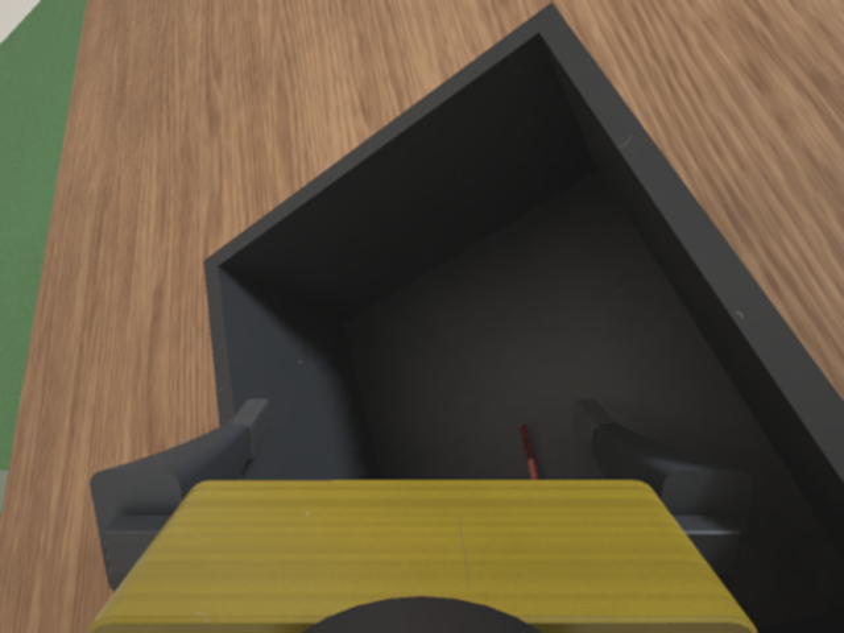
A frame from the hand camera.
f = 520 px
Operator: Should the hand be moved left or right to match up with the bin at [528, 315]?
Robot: right
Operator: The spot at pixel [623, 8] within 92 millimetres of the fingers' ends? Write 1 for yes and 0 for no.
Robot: 0
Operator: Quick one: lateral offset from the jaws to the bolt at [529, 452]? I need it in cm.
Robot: right by 4.3
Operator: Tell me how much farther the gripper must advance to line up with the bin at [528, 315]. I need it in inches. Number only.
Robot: 2.3
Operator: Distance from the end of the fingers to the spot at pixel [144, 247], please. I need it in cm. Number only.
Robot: 34.5
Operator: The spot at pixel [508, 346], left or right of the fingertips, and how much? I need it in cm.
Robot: right by 3.8
